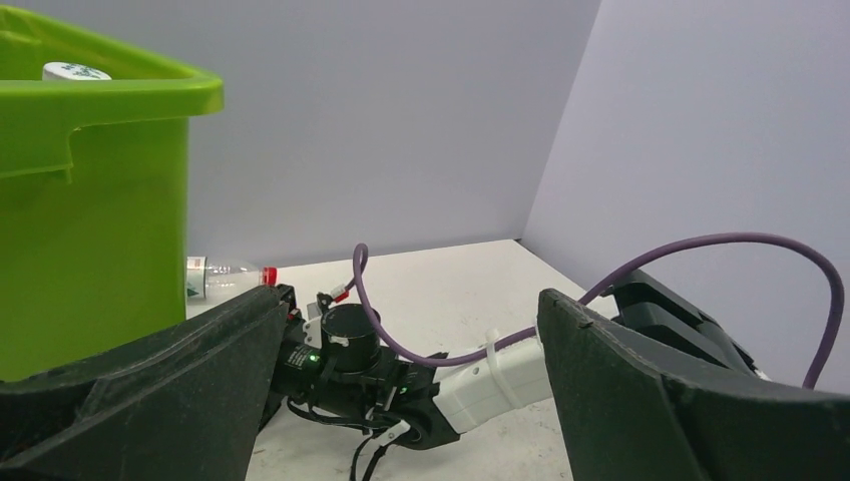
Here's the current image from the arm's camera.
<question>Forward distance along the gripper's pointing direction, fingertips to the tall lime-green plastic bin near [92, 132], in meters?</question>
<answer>about 0.106 m</answer>
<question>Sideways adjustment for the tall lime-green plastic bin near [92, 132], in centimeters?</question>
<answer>left by 17.0 cm</answer>
